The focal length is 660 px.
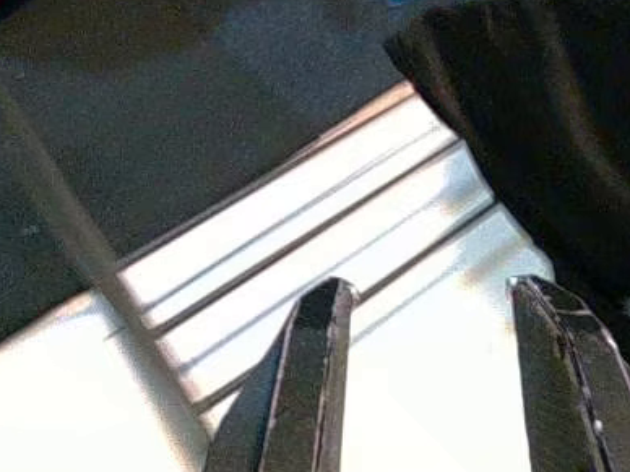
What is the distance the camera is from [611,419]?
7.2 cm

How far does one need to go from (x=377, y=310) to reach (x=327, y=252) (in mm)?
116

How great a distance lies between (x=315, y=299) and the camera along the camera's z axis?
0.097 metres

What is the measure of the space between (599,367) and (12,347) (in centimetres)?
98.0

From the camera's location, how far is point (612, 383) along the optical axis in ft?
0.250

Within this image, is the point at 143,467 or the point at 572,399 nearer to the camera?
the point at 572,399

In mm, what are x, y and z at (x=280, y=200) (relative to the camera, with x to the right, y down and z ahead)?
(-51, -54, 999)

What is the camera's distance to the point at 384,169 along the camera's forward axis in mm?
1011

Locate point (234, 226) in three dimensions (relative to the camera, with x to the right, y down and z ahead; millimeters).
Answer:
(-115, -15, 982)

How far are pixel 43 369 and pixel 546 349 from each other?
935 mm

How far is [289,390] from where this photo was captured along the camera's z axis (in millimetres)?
79

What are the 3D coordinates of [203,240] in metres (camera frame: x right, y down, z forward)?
(-0.158, 0.006, 0.975)

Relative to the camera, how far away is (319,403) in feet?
0.254

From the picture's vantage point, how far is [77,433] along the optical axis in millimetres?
876

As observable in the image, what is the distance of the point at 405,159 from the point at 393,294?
0.228 meters

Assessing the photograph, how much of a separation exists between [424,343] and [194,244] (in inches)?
14.06

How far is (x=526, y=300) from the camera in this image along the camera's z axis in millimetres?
98

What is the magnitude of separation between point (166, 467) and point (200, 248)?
0.967 ft

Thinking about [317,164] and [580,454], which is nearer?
[580,454]

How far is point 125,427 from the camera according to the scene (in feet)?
2.860

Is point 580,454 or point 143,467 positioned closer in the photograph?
point 580,454
